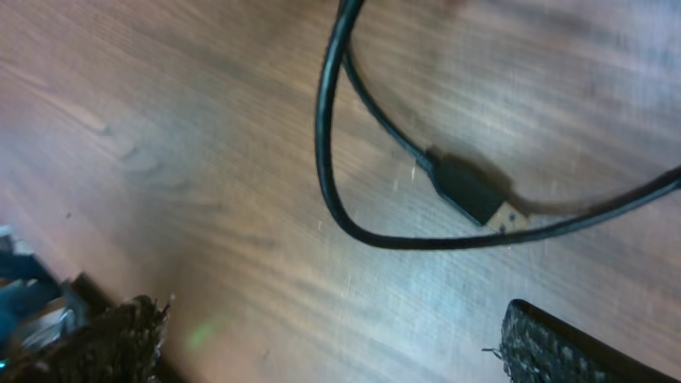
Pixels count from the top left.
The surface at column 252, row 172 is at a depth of 20.5 centimeters.
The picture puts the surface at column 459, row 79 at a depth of 13.3 centimeters.
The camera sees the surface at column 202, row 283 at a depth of 26.5 centimeters.
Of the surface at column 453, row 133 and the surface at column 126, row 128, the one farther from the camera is the surface at column 126, row 128.
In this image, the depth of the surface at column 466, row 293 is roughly 15.5 centimeters.
